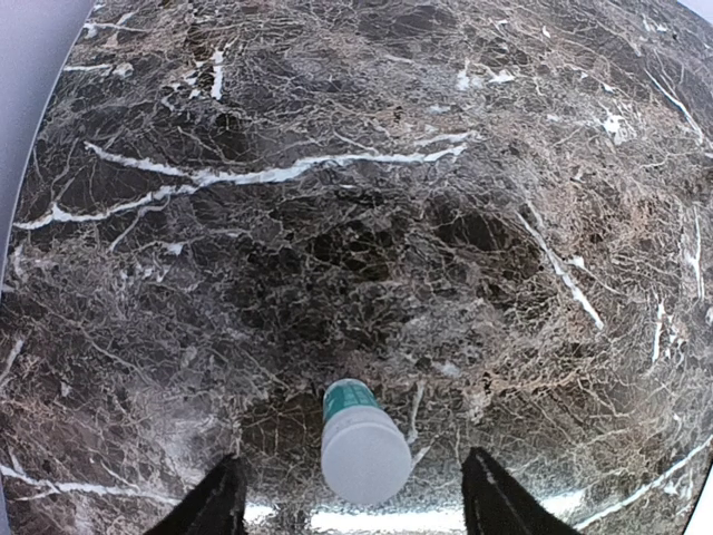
[INFO] range to pixel (312, 137): 0.195 metres.
[INFO] true distance pixel (100, 136) to pixel (419, 474): 0.262 metres.
[INFO] distance from camera to pixel (204, 59): 0.201 metres.
[INFO] pixel (100, 136) z distance from camera: 0.191 metres.
